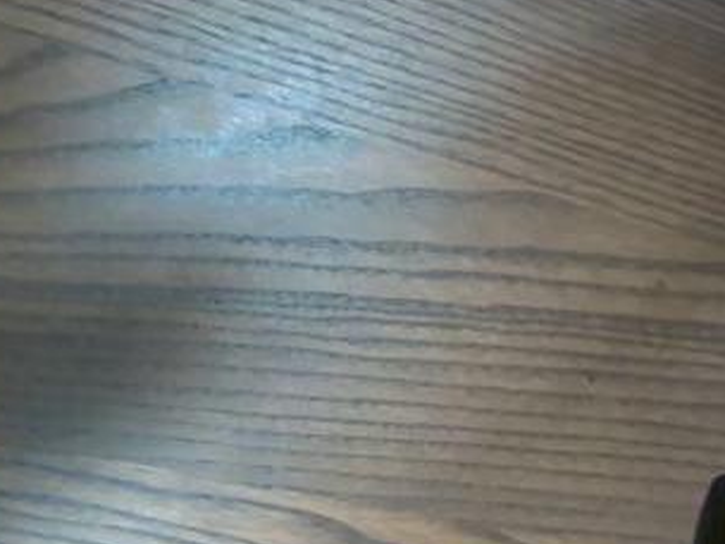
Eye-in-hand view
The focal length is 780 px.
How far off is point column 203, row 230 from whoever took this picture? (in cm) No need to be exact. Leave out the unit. 24
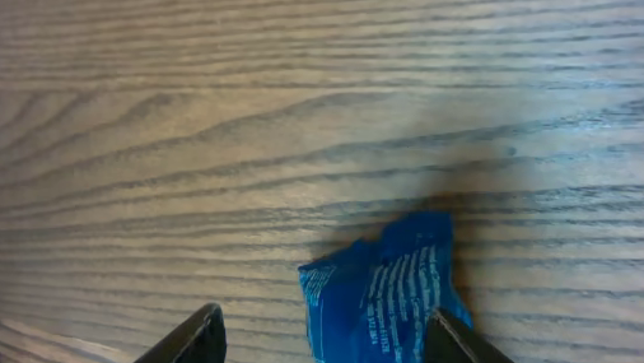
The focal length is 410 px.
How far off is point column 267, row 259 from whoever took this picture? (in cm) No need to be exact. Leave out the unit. 16
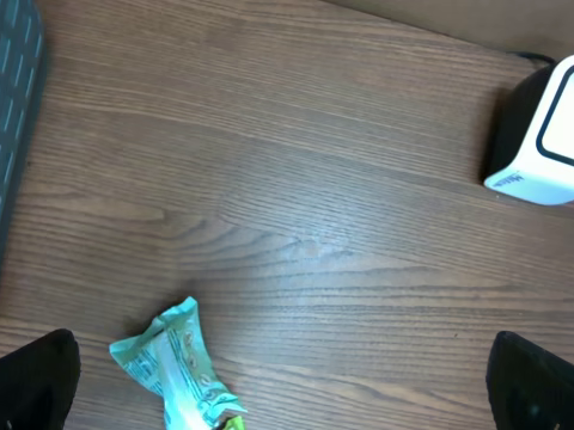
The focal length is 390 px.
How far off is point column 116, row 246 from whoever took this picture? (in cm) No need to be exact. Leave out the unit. 36
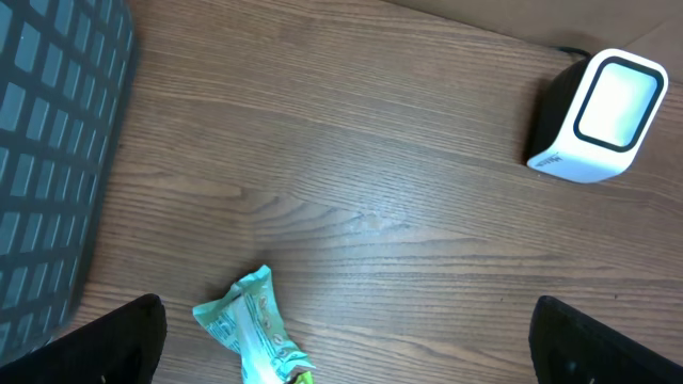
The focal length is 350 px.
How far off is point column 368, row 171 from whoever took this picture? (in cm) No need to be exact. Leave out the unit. 39
